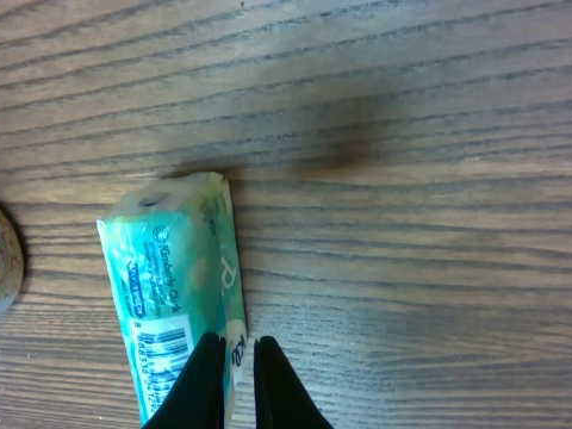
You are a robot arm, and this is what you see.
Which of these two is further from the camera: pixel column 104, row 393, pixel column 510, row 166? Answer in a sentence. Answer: Pixel column 104, row 393 is further.
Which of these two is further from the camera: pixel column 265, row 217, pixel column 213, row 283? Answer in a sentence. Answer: Pixel column 265, row 217 is further.
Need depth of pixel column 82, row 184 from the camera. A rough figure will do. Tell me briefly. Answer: About 14 cm from the camera.
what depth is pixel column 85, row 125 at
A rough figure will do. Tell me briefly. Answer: Close to 14 cm.
